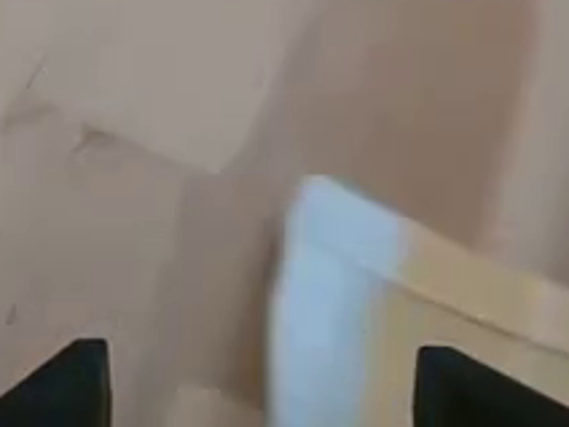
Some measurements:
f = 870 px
* **the spot at pixel 401,294 distance from viewpoint:** 14.9 cm
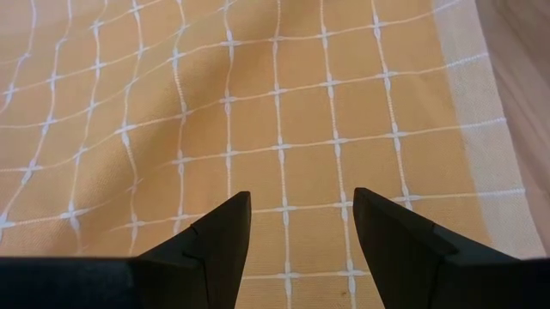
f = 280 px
* **the spot at pixel 532,139 distance from viewpoint:** 14.0 cm
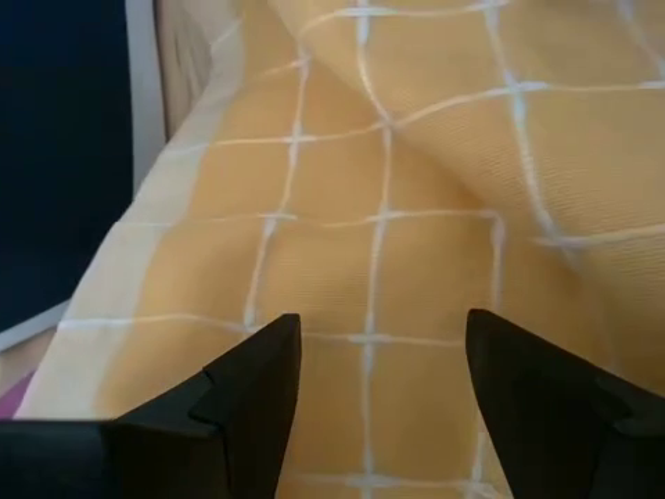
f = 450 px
* **the spot at pixel 165,72 distance from viewpoint:** 24.2 cm
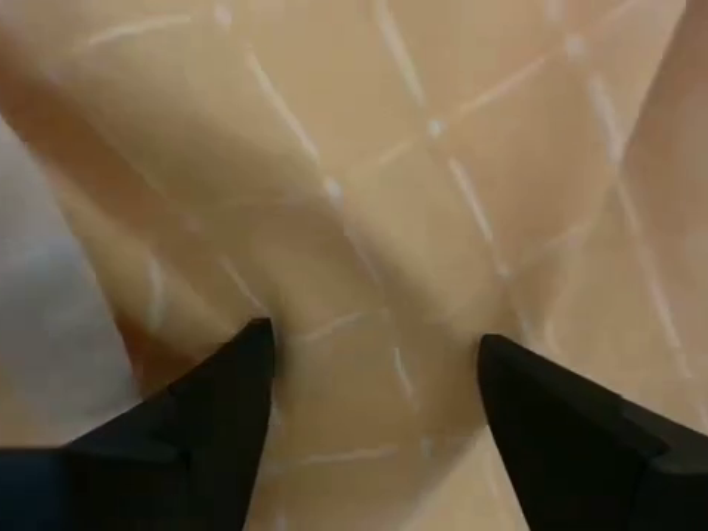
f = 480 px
* **the spot at pixel 410,74 distance from viewpoint:** 9.7 cm
